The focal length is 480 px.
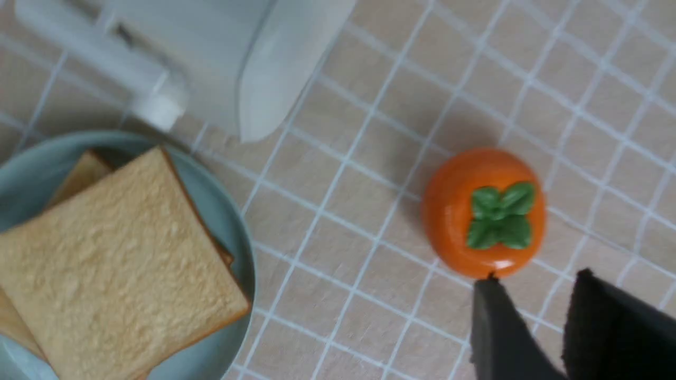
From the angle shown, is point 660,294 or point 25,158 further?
point 660,294

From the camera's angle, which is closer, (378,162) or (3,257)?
(3,257)

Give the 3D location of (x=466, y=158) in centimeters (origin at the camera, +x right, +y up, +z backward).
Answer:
(7.3, 2.5, -29.7)

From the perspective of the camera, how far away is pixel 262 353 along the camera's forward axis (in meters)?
0.334

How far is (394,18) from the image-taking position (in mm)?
328

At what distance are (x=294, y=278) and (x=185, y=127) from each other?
0.125 metres

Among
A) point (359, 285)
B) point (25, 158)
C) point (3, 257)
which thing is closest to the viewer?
point (3, 257)

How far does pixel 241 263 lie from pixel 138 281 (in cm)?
6.8

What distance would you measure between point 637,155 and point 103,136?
37.3 centimetres

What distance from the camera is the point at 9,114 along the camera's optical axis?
296mm

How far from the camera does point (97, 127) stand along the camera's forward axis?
30.3cm

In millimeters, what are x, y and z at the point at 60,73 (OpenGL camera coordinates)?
(-178, 78, -298)

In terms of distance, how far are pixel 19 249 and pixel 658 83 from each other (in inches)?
17.21

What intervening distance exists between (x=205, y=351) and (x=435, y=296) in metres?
0.164

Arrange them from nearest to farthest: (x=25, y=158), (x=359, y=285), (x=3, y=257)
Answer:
(x=3, y=257)
(x=25, y=158)
(x=359, y=285)

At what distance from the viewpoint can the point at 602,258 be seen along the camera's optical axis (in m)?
0.367

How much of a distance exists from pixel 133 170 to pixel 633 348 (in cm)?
23.9

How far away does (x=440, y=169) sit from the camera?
0.313 meters

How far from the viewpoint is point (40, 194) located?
0.977 feet

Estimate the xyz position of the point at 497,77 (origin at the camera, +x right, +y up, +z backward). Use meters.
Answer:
(0.107, 0.087, -0.344)

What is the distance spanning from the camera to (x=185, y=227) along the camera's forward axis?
0.261m

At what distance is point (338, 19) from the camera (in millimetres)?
261

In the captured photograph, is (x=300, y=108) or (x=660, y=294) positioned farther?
(x=660, y=294)
